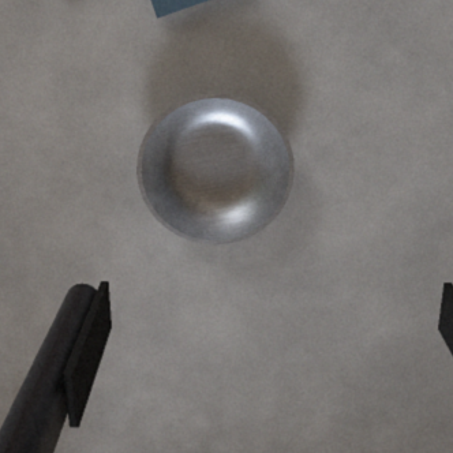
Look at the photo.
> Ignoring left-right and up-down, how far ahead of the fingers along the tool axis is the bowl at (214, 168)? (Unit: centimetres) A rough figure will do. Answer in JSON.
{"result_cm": 27}
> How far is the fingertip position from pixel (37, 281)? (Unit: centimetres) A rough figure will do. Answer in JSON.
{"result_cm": 33}
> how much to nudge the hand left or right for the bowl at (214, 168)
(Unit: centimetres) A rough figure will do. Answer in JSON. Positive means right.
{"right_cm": -2}
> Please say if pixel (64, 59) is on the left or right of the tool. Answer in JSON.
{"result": "left"}
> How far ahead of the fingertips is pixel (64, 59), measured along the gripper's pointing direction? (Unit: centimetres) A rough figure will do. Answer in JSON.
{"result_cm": 27}
